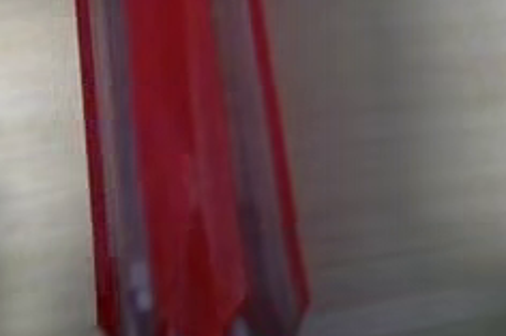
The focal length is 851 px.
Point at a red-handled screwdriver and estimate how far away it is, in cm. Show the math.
Location: (190, 208)
Edge pixels: (98, 276), (298, 256)
Span in pixels = √((298 − 98)² + (276 − 256)²) = 201 px
True span ≈ 2.3 cm
Depth = focal length × true span ÷ span in pixels = 851 × 2.3 ÷ 201 = 9.7 cm
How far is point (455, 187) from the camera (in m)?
0.112
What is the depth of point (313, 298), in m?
0.108
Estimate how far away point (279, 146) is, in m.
0.099
